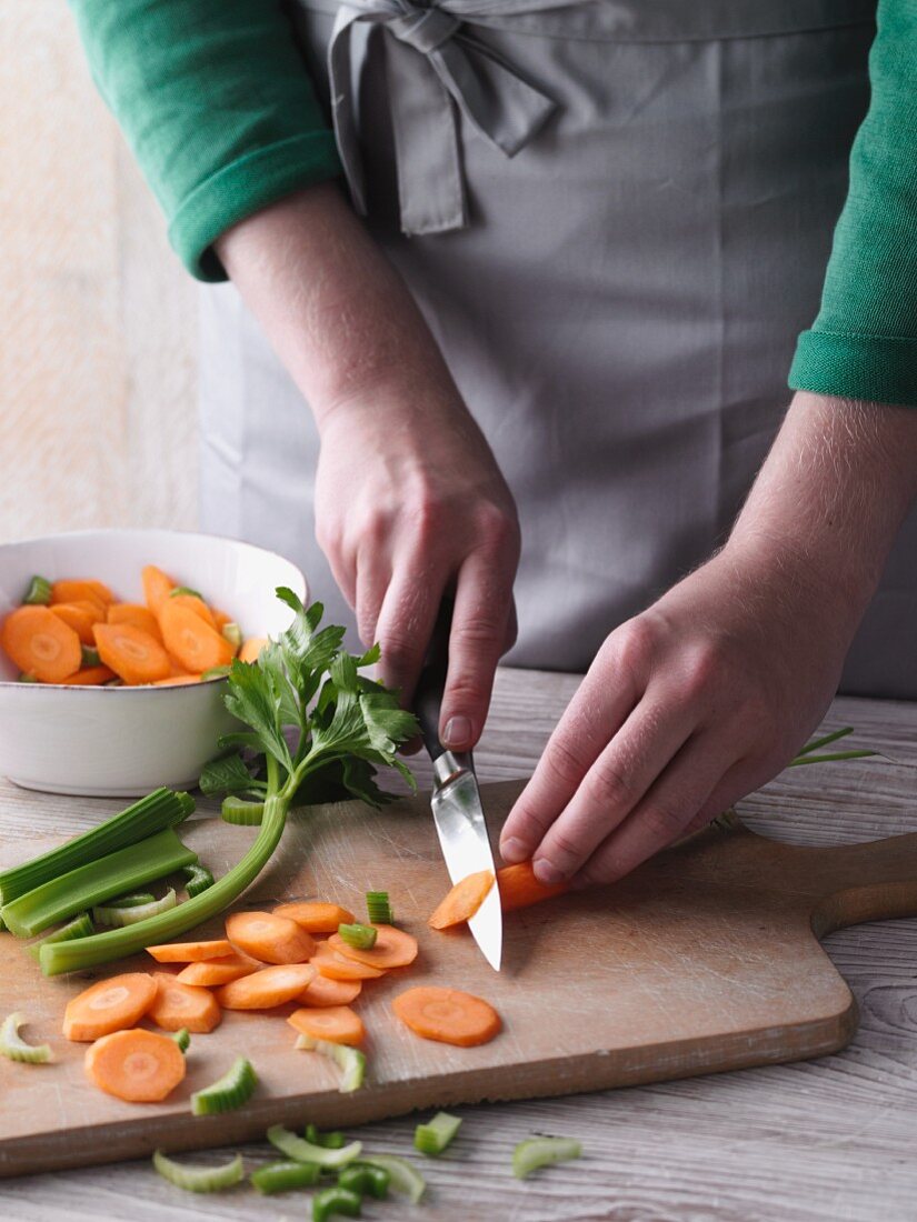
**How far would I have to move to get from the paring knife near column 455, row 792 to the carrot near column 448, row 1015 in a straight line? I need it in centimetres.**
about 14.1 centimetres

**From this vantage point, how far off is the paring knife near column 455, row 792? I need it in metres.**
about 0.908 metres

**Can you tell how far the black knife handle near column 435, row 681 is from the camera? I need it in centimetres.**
about 95.8 centimetres

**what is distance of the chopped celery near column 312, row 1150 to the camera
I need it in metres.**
about 0.737 metres

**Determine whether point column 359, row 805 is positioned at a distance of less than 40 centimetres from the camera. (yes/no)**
no

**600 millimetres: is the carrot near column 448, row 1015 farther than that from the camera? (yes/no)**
yes

